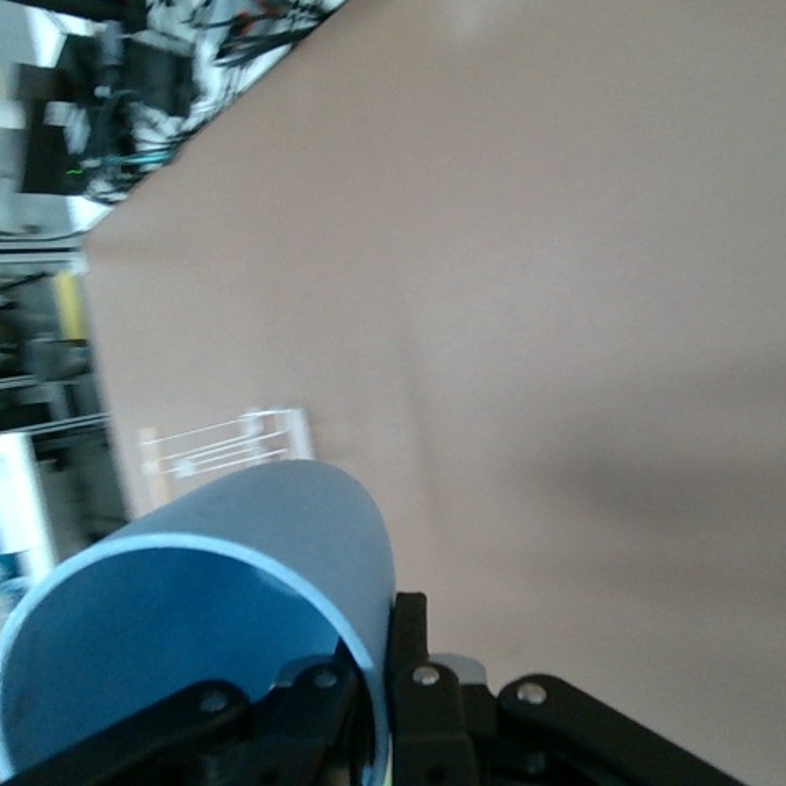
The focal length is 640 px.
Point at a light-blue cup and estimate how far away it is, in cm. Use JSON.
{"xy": [243, 580], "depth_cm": 21.9}
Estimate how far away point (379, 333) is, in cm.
70.0
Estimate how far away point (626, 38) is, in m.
0.45
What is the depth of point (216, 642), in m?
0.20
